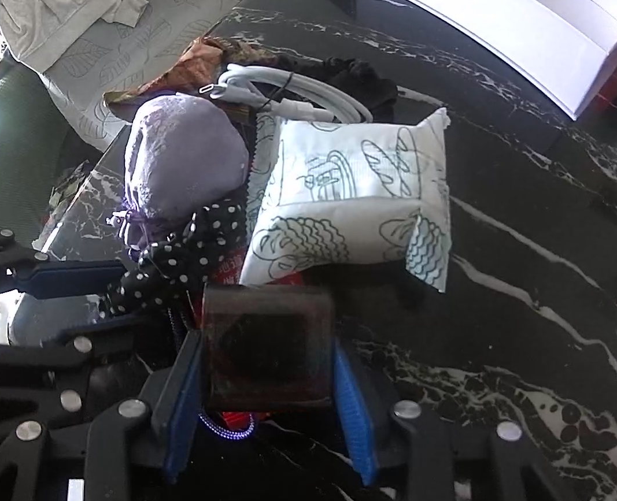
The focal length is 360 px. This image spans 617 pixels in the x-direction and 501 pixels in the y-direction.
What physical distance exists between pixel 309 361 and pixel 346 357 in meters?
0.013

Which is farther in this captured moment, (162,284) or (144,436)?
(162,284)

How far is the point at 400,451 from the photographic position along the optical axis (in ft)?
0.212

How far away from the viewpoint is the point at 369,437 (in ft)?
0.223

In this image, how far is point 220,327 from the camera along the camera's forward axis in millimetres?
105

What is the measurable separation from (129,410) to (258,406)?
0.155 feet

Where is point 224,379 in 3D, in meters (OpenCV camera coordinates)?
(-0.025, 0.040, 0.102)

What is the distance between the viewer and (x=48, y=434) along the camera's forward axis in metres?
0.053

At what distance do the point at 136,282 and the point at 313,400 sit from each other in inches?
3.21

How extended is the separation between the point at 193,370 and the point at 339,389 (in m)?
0.042

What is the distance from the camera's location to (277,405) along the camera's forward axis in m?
0.104

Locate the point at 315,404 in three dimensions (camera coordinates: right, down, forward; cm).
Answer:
(0.3, 4.9, 10.5)

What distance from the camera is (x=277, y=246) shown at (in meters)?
0.116

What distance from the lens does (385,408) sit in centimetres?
7.6

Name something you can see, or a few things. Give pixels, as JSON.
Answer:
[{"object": "printed tissue pack", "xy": [351, 200]}, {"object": "black marble table", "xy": [530, 287]}]

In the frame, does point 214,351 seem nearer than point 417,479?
No

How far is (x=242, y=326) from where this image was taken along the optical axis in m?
0.106

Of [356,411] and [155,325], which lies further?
[155,325]
